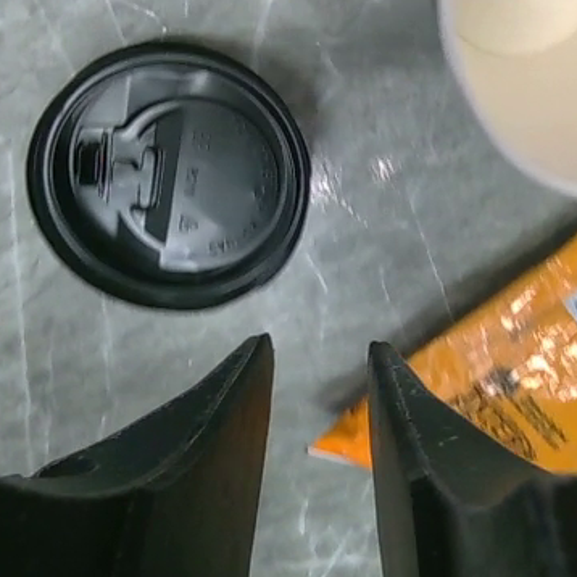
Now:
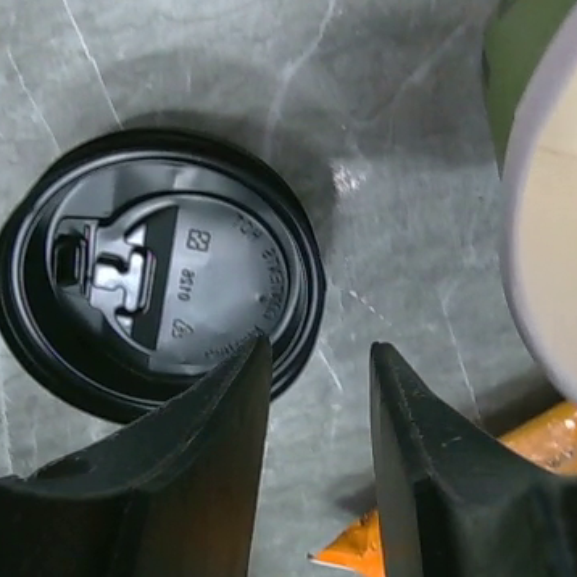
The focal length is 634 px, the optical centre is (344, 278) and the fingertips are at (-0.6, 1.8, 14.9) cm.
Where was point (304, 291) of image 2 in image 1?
[292, 188]
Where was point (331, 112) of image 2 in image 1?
[307, 30]
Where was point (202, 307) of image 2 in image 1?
[205, 203]
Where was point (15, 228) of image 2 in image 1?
[44, 134]
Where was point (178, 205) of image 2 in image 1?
[183, 108]
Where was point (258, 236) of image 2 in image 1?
[252, 137]
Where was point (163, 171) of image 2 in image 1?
[169, 78]
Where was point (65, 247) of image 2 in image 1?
[85, 152]
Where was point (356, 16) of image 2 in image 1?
out of view
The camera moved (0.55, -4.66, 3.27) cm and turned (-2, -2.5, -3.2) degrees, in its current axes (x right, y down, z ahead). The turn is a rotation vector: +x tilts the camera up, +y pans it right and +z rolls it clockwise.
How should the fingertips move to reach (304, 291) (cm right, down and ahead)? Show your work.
In image 1: (292, 188)
Lens distortion: small
Without the rotation = (292, 188) rotated by (2, 2.5, 3.2) degrees = (325, 164)
Disparity in y = 164 - 291 = -127 px
Pixels from centre = 164 - 278 = -114 px
Depth = (focal length * move down - pixels from centre * move ahead) / disparity = (634 * (-4.66) - (-114) * 3.27) / (-127) = (-2954.44 - (-372.78)) / (-127) = -2581.66 / (-127) = 20.3 cm
Right of the camera = (x - centre x) * depth / focal length = (304 - 344) * 20.3 / 634 = -1.3 cm
Down from the camera = (y - centre y) * depth / focal length = (291 - 278) * 20.3 / 634 = 0.4 cm
Offset = (right, down, depth) - fingertips = (-1.3, 0.4, 20.3) - (-0.6, 1.8, 14.9) = (-0.7, -1.4, 5.4) cm
Between the fingers? no
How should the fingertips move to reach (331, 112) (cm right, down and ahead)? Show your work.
In image 1: (307, 30)
Lens distortion: small
Without the rotation = (307, 30) rotated by (2, 2.5, 3.2) degrees = (349, 3)
Disparity in y = 3 - 112 = -109 px
Pixels from centre = 3 - 278 = -275 px
Depth = (focal length * move down - pixels from centre * move ahead) / disparity = (634 * (-4.66) - (-275) * 3.27) / (-109) = (-2954.44 - (-899.25)) / (-109) = -2055.19 / (-109) = 18.9 cm
Right of the camera = (x - centre x) * depth / focal length = (331 - 344) * 18.9 / 634 = -0.4 cm
Down from the camera = (y - centre y) * depth / focal length = (112 - 278) * 18.9 / 634 = -4.9 cm
Offset = (right, down, depth) - fingertips = (-0.4, -4.9, 18.9) - (-0.6, 1.8, 14.9) = (0.2, -6.7, 4.0) cm
Between the fingers? no
